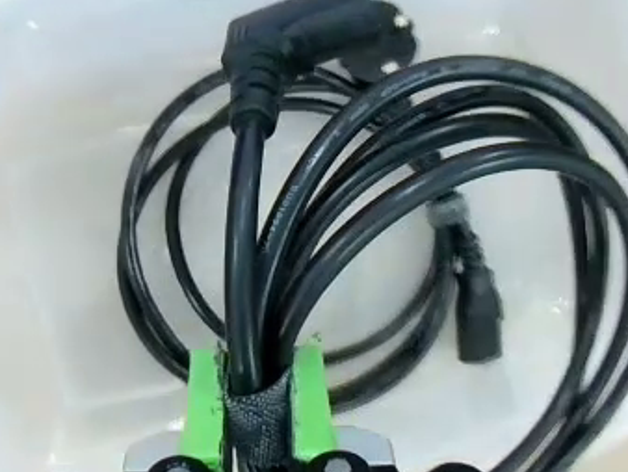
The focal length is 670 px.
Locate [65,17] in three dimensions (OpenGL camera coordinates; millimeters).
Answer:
(-89, 80, -224)

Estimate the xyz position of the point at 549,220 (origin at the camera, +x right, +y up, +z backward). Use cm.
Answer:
(12.9, 0.8, -35.3)

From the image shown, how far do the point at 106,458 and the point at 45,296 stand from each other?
81 mm

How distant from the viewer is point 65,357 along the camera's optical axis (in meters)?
0.288

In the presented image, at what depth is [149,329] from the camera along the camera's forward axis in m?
0.278

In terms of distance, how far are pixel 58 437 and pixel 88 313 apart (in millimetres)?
61

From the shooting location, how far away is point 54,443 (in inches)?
11.30

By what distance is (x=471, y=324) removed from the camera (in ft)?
1.013

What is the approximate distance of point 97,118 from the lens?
0.954 ft

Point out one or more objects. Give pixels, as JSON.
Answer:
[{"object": "black coiled cable", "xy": [366, 223]}]

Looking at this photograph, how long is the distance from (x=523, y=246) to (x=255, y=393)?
24.6cm

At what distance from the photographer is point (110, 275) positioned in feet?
0.964

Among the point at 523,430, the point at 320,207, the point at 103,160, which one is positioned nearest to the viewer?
the point at 320,207

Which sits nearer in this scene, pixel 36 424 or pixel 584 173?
pixel 584 173

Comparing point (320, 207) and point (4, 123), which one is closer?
point (320, 207)

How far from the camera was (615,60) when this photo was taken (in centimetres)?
28.1

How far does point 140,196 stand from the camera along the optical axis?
277 mm

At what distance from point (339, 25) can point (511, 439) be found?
0.282 m
